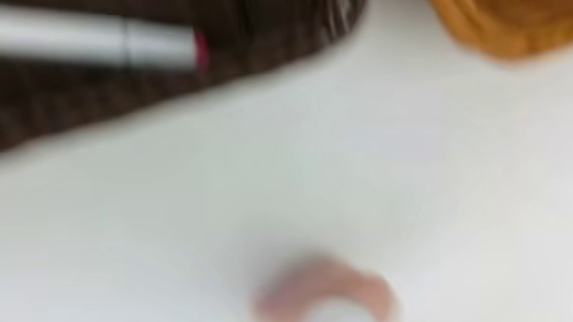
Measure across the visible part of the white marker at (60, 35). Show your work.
Real span ≈ 2.3 cm
Edges: (58, 60), (63, 11)
Span in pixels = √((63 - 58)² + (60 - 11)²) = 49 px
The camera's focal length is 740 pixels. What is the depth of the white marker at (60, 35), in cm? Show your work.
Distance = focal length × real span / span in pixels = 740 × 2.3 / 49 = 34.7 cm
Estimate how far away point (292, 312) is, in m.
0.319
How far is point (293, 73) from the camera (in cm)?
35.6
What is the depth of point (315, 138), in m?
0.358
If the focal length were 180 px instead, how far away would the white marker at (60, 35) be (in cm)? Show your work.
Distance = focal length × real span / span in pixels = 180 × 2.3 / 49 = 8.4 cm
